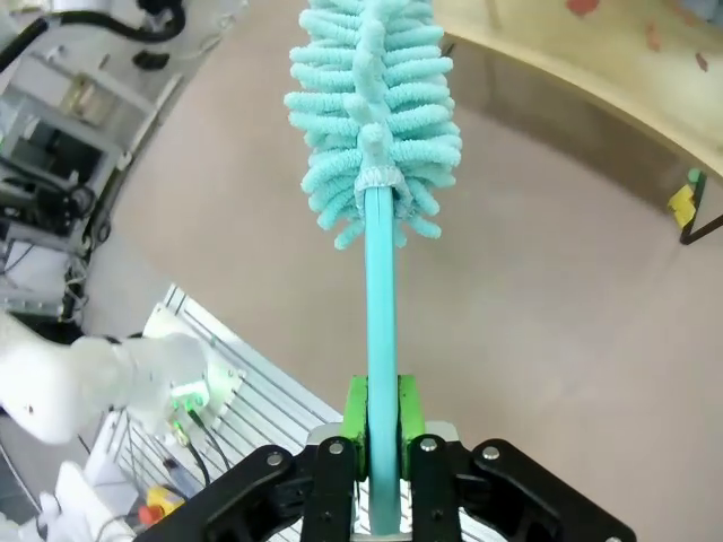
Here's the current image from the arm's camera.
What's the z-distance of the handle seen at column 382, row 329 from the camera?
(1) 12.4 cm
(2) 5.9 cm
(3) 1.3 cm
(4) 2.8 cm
(1) 12.4 cm

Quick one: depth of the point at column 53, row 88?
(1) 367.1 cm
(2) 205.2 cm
(2) 205.2 cm

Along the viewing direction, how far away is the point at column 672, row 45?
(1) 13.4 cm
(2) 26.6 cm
(2) 26.6 cm

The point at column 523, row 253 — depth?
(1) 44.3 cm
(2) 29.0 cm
(1) 44.3 cm

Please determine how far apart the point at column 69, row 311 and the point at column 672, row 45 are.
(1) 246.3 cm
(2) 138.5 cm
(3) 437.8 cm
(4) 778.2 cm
(1) 246.3 cm

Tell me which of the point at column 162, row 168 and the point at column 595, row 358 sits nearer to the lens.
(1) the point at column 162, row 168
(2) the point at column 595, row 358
(2) the point at column 595, row 358

